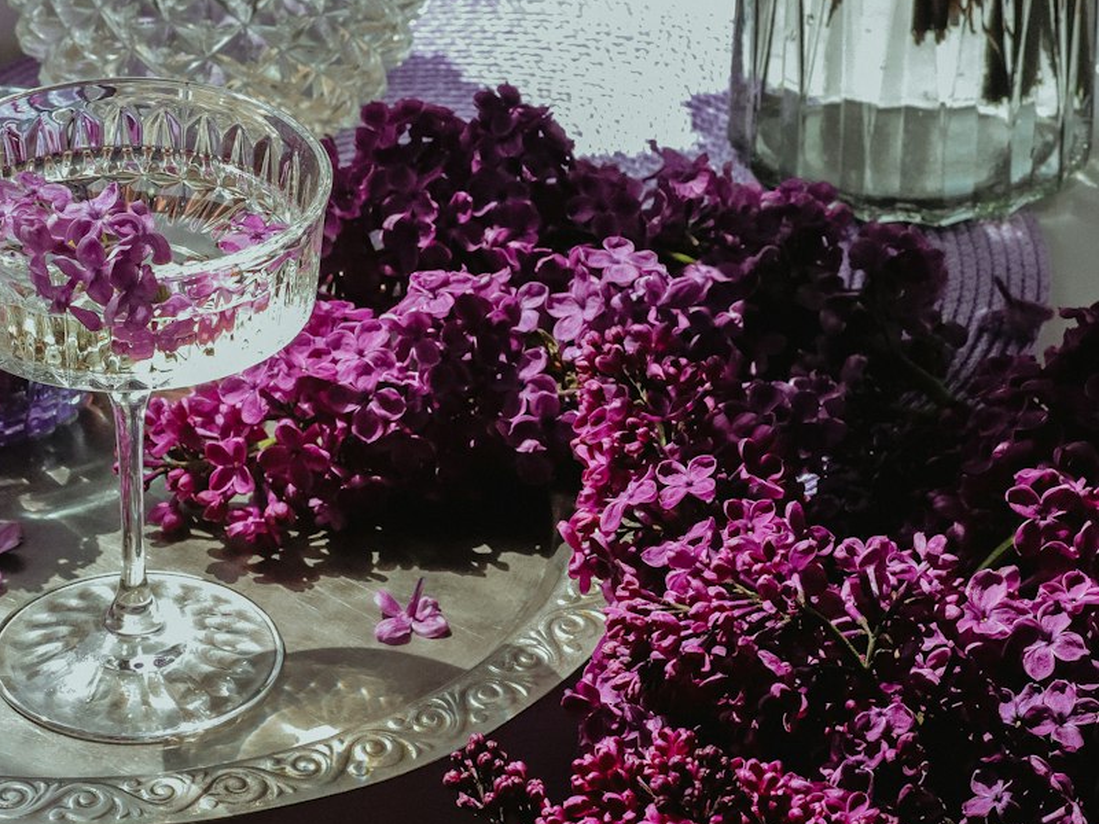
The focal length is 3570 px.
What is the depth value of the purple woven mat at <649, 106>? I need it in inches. 43.5 inches.
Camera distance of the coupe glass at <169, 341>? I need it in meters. 0.799 meters.
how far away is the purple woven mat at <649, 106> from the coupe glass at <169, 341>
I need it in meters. 0.339 meters.
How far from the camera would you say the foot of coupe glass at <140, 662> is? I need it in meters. 0.846 meters.
